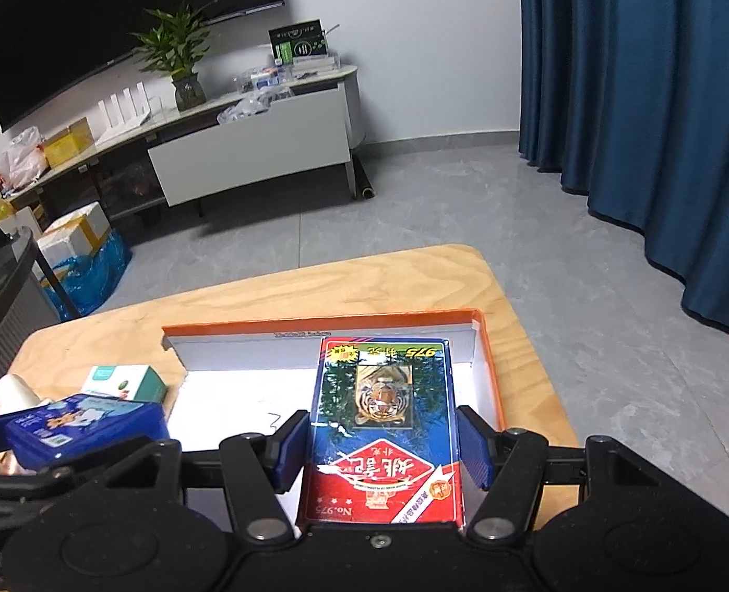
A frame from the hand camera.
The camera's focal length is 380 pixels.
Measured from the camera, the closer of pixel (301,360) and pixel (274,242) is pixel (301,360).
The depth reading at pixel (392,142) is 61.8in.
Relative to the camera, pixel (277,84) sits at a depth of 41.7in.
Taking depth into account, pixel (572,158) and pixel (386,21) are 33.6in apart.
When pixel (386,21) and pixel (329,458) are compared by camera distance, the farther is pixel (386,21).
